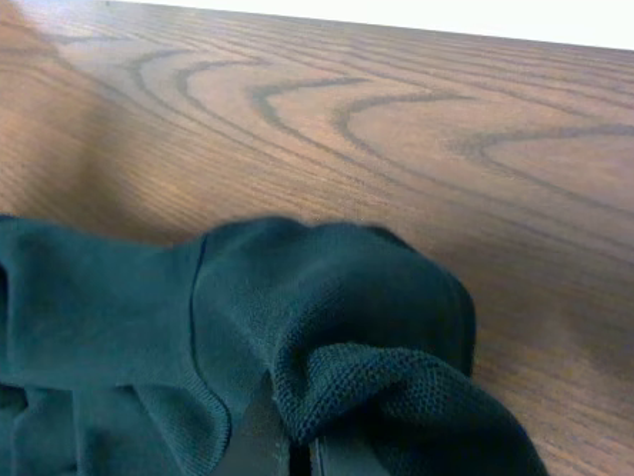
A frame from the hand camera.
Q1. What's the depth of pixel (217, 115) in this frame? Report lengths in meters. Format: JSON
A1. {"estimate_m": 0.431}

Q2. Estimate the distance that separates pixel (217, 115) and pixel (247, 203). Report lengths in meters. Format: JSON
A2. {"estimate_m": 0.116}

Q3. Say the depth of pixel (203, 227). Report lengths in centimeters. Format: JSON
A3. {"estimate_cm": 37.1}

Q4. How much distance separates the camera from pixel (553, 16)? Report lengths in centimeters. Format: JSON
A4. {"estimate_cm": 32.4}

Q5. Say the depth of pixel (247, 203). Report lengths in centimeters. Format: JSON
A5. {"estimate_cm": 36.8}

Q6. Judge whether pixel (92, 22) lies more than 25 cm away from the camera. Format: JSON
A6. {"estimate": true}

